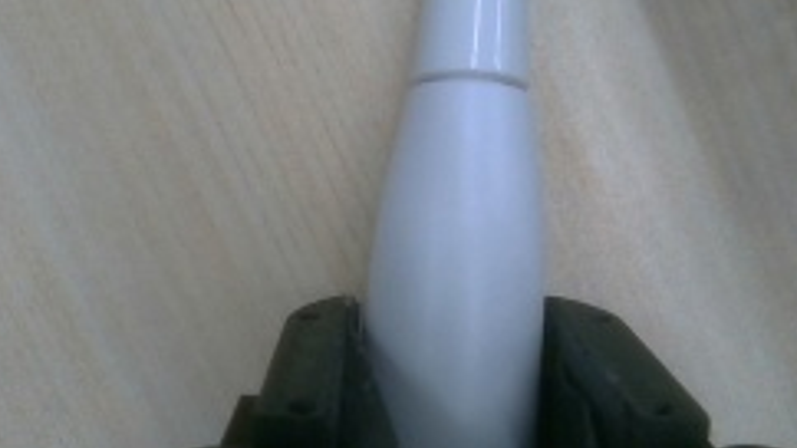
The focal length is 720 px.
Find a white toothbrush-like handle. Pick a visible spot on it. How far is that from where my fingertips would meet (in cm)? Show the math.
Where the fingertips would meet: at (436, 361), depth ≈ 11.2 cm
White toothbrush-like handle: at (459, 242), depth ≈ 8.3 cm
Forward = object depth − fingertip depth = 8.3 − 11.2 = -2.9 cm
Right of the fingertips ≈ 0.0 cm
Down from the fingertips ≈ -1.6 cm
Distance = √(forward² + right² + down²) = √((-2.9)² + 0.0² + (-1.6)²) = 3.3 cm
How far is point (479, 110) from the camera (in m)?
0.08
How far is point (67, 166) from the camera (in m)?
0.11
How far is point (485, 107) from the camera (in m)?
0.08
